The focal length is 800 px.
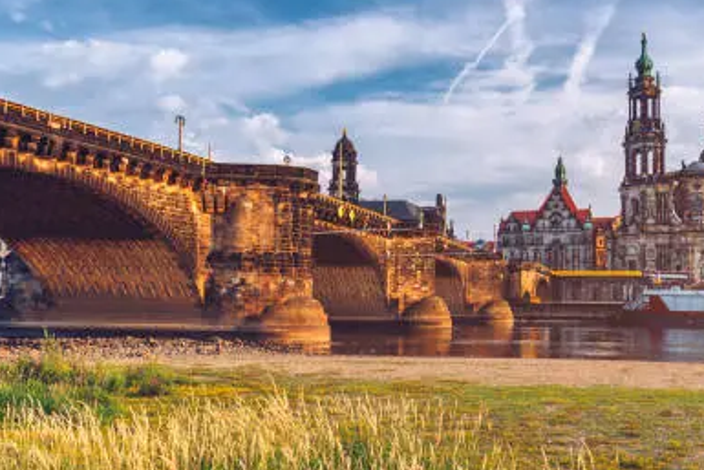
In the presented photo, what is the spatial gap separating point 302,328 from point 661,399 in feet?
96.6

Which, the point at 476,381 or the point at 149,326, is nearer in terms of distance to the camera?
the point at 476,381

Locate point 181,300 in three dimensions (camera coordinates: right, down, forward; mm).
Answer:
(-9559, 3757, 46152)

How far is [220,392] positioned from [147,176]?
25088 mm

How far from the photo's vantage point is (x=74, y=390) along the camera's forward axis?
15178mm

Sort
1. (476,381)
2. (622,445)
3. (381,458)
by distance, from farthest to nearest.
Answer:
(476,381) > (622,445) > (381,458)

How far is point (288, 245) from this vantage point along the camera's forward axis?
4630 centimetres

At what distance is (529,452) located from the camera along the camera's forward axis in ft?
33.7

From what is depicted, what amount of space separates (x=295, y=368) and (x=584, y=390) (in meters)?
10.6

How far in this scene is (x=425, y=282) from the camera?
236ft

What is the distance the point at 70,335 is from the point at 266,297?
1193 cm

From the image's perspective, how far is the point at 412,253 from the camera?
70.5m

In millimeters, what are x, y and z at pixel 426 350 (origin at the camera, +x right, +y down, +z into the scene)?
(4301, 6604, 45300)

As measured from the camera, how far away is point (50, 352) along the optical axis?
65.3 ft

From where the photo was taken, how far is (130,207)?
127 feet

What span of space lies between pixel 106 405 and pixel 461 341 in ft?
149

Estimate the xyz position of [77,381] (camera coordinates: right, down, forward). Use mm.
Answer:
(-5703, 3072, 17189)

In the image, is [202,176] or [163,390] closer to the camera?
[163,390]

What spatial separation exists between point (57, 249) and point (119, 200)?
410 inches

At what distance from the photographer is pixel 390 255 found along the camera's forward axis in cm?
6815

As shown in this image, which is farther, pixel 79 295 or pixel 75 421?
pixel 79 295

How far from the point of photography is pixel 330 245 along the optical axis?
5974 cm

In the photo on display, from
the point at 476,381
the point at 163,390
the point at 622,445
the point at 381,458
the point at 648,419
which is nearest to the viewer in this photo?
the point at 381,458
